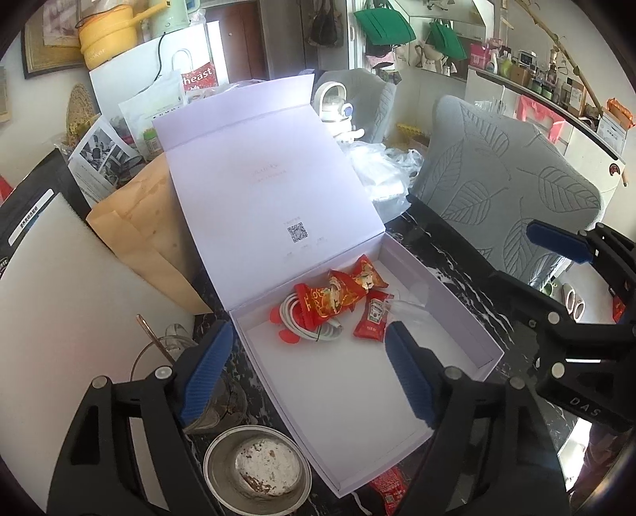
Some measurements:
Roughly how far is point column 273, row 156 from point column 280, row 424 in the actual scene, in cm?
31.8
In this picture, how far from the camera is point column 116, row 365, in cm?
15.8
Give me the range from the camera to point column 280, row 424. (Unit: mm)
216
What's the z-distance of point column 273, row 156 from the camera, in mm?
289
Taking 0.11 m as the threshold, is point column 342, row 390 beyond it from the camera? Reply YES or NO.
YES.
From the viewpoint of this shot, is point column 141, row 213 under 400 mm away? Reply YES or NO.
YES.
